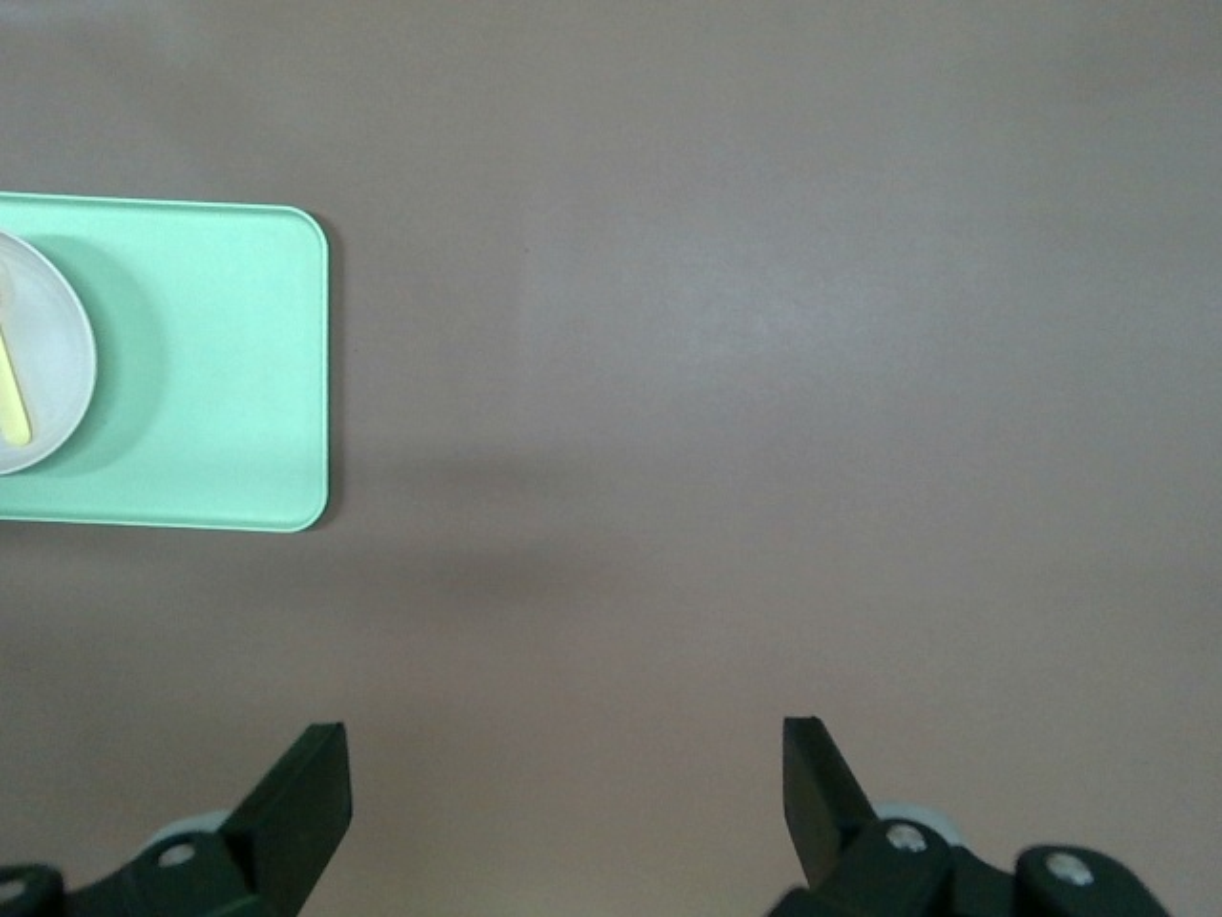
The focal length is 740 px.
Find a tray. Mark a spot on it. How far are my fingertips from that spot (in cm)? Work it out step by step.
Where the fingertips would meet: at (567, 730), depth ~ 16.4 cm
Tray: at (201, 434), depth ~ 61.4 cm
Ahead = object depth - fingertip depth = 61.4 - 16.4 = 45.0 cm
Right of the fingertips ~ -33.6 cm
Down from the fingertips ~ -8.2 cm
Straight-line distance = sqrt(ahead**2 + right**2 + down**2) = sqrt(45.0**2 + (-33.6)**2 + (-8.2)**2) = 56.8 cm
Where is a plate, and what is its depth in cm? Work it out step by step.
Location: (44, 323)
Opposite edges: (48, 260), (48, 455)
Span in the image = 455 - 260 = 195 px
Actual span ~ 15.9 cm
Distance from the camera = focal length * actual span / span in the image = 740 * 15.9 / 195 = 60.3 cm
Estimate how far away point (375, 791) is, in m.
0.655
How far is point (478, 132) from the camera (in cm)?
58.6
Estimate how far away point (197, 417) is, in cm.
61.2
